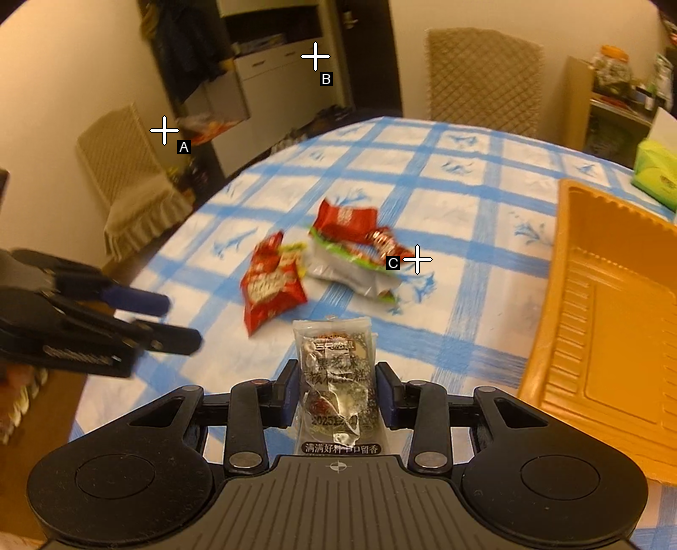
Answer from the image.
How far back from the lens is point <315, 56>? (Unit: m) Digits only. 2.32
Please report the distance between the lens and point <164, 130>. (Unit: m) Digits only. 1.77
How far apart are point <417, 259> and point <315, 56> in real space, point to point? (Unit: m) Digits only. 2.95
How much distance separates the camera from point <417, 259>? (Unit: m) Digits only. 0.30
